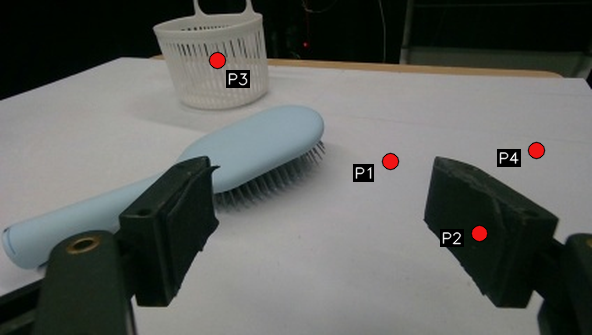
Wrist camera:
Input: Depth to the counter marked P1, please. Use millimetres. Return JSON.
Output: {"estimate_mm": 254}
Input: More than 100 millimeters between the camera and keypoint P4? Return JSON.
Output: {"estimate": true}
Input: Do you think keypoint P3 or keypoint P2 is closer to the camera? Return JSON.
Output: {"estimate": "keypoint P2"}
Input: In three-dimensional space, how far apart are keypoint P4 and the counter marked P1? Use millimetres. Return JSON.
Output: {"estimate_mm": 118}
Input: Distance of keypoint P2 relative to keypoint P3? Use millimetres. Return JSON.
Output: {"estimate_mm": 318}
